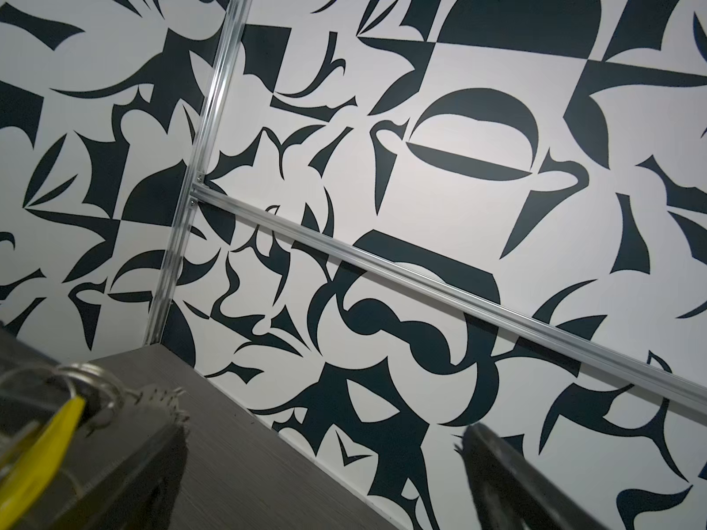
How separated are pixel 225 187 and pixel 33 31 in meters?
0.386

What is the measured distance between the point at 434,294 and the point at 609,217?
27.6cm

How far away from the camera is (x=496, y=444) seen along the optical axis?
0.083m

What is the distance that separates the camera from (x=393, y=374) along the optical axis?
597 mm

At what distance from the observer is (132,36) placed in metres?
0.537

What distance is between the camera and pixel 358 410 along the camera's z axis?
2.022 ft

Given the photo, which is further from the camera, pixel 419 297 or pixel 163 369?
pixel 163 369

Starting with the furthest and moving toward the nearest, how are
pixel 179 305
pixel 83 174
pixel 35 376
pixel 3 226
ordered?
pixel 179 305
pixel 83 174
pixel 3 226
pixel 35 376

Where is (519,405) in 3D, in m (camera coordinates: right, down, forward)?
(0.279, 0.224, 0.530)

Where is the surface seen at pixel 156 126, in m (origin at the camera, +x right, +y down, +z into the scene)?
(-0.443, -0.292, 0.629)

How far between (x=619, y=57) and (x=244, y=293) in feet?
2.579

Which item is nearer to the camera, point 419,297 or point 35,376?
point 35,376

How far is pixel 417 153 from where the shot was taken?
1.895 ft

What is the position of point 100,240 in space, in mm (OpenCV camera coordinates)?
(-553, -50, 599)

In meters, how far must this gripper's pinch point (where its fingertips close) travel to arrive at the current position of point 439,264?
0.506

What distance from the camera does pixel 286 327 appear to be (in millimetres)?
673

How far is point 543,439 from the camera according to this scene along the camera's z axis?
0.519 metres

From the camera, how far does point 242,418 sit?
0.633 m

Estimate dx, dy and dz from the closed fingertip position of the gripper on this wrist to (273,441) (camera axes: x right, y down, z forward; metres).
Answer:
(-0.161, 0.298, 0.517)

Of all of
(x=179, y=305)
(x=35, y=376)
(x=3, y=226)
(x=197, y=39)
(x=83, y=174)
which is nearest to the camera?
(x=35, y=376)

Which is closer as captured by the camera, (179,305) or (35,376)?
(35,376)

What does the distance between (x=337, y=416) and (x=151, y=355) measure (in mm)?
482

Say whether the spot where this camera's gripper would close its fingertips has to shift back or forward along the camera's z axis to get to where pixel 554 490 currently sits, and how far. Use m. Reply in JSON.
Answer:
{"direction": "back", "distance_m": 0.023}

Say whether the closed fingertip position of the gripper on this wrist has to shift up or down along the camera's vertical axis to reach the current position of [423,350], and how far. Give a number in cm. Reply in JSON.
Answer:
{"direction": "down", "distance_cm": 10.1}

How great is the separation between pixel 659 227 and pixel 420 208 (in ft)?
1.093

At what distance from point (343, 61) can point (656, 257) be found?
0.618m

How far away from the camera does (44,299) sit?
0.538m
